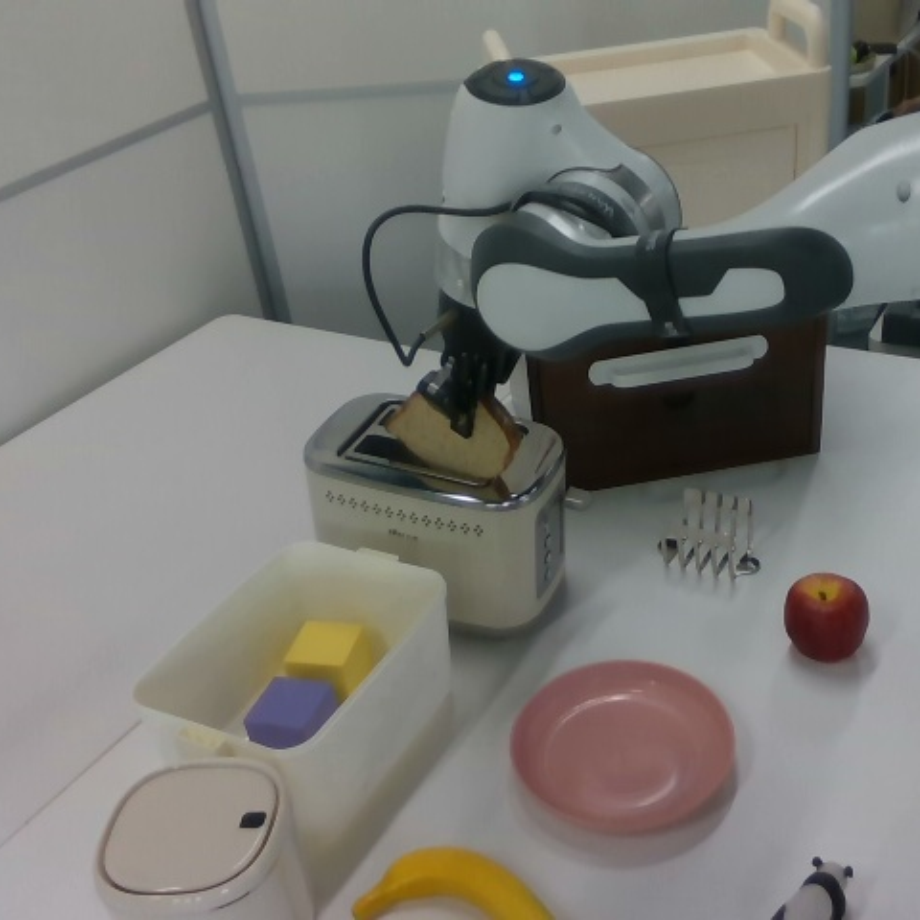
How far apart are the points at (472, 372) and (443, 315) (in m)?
0.064
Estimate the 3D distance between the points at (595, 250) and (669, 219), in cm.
11.5
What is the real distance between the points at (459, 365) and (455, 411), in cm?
5.3
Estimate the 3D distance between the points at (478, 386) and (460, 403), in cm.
2.7
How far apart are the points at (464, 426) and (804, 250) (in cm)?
45.9
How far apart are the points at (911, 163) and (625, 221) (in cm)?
20.1
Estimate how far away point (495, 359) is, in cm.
101.0
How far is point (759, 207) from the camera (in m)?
0.692
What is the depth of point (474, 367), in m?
0.990
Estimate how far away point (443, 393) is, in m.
0.969
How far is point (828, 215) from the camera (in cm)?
66.7
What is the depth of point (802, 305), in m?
0.689
